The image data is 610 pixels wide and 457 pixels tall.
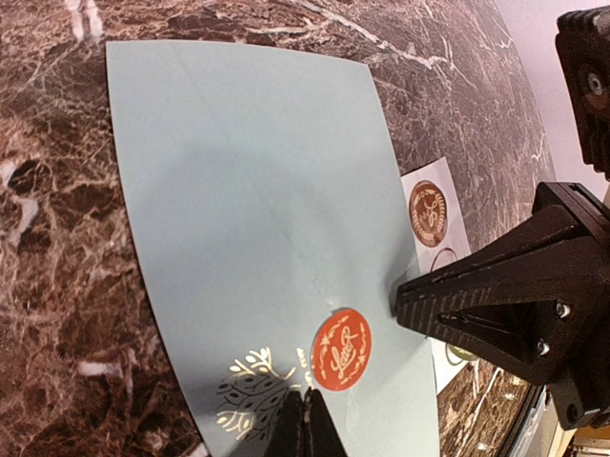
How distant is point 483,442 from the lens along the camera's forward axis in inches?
7.58

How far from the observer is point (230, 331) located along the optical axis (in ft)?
0.283

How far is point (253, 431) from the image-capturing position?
0.086 m

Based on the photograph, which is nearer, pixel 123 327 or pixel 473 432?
pixel 123 327

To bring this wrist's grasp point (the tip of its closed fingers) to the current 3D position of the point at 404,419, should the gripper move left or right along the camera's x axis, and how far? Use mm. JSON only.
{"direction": "right", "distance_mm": 47}

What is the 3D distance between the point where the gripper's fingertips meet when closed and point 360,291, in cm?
4.5

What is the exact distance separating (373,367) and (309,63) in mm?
120

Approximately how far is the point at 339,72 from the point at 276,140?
0.161ft

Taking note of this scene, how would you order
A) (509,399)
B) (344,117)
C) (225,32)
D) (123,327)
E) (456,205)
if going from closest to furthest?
(123,327)
(225,32)
(344,117)
(456,205)
(509,399)

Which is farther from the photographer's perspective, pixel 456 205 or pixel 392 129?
pixel 456 205

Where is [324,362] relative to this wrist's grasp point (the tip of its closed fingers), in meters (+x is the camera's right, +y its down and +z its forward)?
(0.007, -0.009, 0.012)

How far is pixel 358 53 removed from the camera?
135 millimetres

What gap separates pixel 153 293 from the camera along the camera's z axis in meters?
0.075

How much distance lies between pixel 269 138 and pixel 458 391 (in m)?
0.176

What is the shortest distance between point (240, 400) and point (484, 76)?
0.320 m

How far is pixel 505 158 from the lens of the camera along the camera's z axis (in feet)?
0.815

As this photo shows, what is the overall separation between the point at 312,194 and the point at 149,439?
3.56 inches

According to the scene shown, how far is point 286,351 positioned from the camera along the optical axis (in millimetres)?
96

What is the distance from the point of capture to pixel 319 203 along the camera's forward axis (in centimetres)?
11.0

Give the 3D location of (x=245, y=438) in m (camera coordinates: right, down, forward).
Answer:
(-0.015, 0.063, 0.084)

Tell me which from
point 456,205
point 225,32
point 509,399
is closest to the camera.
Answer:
point 225,32

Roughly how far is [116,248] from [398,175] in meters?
0.116

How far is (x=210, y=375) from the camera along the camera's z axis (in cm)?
8.1

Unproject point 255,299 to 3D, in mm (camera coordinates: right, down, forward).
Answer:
(-12, 20, 92)

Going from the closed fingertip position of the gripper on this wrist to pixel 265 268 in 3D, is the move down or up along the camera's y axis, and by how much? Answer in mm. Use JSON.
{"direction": "up", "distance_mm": 43}

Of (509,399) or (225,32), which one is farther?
(509,399)

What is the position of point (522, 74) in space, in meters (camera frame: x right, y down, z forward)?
(0.364, -0.250, 0.398)
